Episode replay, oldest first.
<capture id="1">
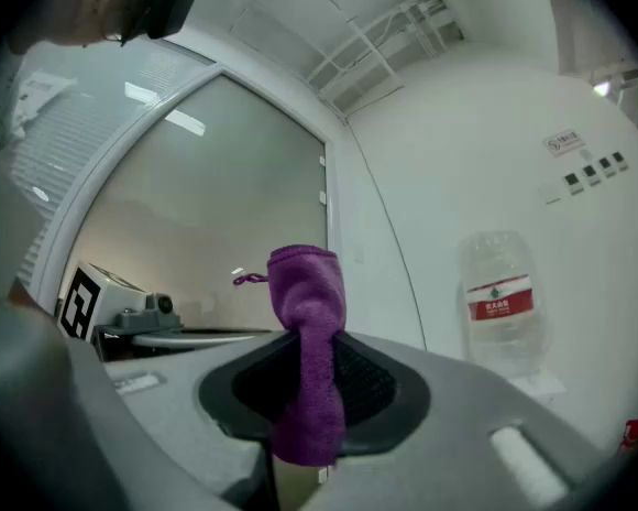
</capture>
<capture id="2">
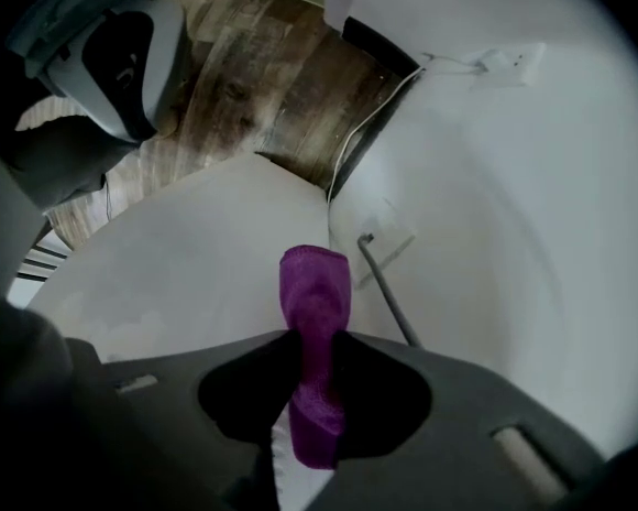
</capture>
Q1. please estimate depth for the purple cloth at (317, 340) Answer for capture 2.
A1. The z-distance from the camera to the purple cloth at (317, 340) is 99 millimetres.

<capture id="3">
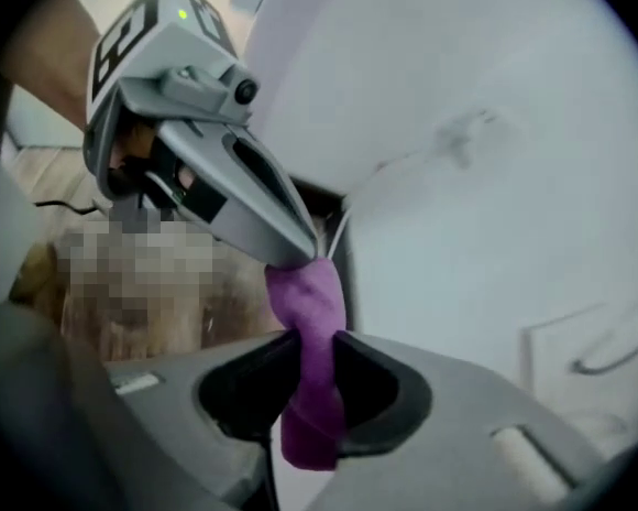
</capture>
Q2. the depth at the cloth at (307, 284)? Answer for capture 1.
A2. Measured from the camera, the cloth at (307, 284) is 113 millimetres away.

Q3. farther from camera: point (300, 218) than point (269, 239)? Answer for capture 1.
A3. yes

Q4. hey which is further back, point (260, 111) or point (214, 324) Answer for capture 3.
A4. When point (260, 111) and point (214, 324) are compared by camera distance, the farther is point (214, 324).

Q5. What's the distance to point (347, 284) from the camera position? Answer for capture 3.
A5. Point (347, 284) lies at roughly 327 millimetres from the camera.

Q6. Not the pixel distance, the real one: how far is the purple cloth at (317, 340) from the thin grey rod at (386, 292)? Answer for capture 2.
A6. distance from the purple cloth at (317, 340) to the thin grey rod at (386, 292) is roughly 55 millimetres

